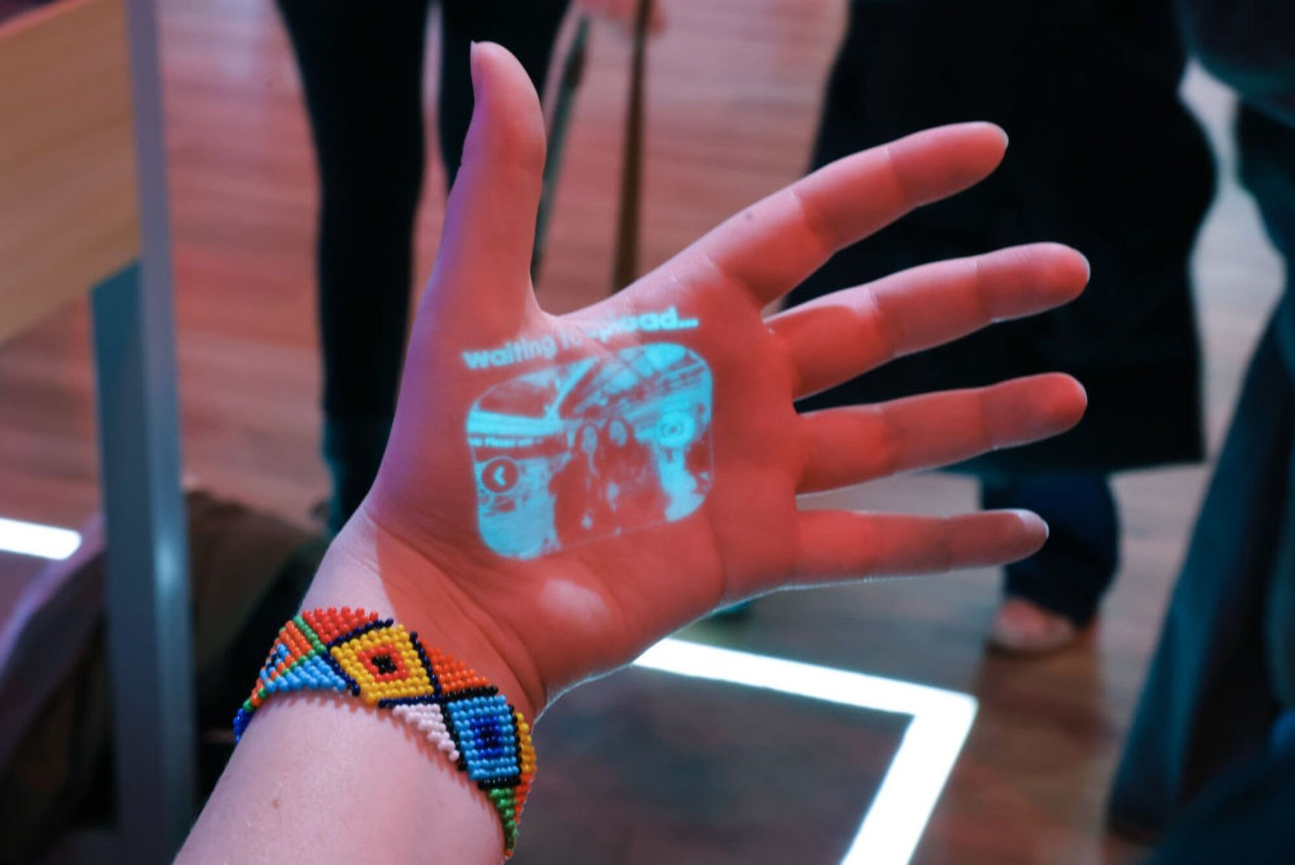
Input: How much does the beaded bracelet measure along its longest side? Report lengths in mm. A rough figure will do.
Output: 60 mm
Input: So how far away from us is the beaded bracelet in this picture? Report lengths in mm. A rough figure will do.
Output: 421 mm
